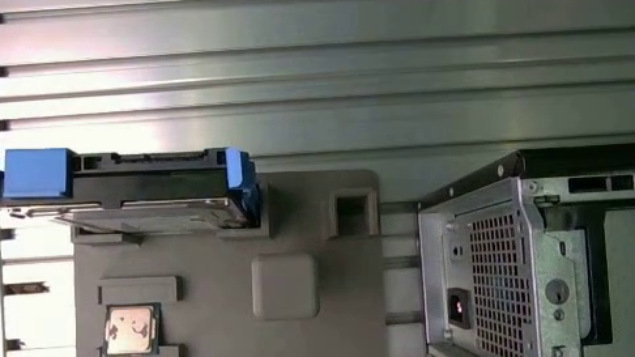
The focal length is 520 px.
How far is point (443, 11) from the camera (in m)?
0.381
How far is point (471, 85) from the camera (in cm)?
38.0
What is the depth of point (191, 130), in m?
0.376
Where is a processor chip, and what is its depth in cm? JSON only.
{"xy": [131, 324], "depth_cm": 35.5}
